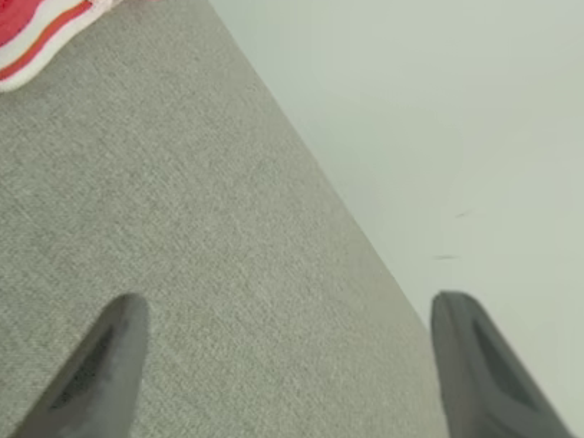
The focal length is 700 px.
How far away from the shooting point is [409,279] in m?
0.671

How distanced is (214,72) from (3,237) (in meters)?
0.193

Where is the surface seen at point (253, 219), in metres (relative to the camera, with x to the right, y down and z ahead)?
(-0.018, 0.001, 0.317)

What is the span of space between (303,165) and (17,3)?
232mm

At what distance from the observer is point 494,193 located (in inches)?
24.56

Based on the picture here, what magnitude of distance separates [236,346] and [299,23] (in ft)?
1.262

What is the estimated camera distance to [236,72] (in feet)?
1.284

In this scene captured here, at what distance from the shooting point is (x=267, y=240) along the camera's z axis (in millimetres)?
319

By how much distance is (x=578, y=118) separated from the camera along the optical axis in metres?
0.586

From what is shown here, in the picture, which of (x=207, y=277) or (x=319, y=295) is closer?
(x=207, y=277)

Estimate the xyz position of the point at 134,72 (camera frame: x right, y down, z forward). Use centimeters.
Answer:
(-6.4, -5.8, 28.6)

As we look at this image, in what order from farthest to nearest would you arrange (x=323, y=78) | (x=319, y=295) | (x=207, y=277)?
(x=323, y=78), (x=319, y=295), (x=207, y=277)

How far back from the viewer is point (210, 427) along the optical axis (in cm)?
22.5

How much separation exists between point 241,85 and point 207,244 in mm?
144

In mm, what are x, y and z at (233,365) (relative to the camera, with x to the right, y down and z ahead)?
(-22, 53, 249)

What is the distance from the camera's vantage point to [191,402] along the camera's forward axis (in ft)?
0.728

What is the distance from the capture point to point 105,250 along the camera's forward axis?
0.724 feet

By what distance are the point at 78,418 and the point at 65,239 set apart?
137 mm

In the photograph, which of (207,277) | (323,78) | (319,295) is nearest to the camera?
(207,277)

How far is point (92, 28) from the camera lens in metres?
0.276

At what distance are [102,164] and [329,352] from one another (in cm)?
14.1

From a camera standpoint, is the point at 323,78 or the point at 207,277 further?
the point at 323,78
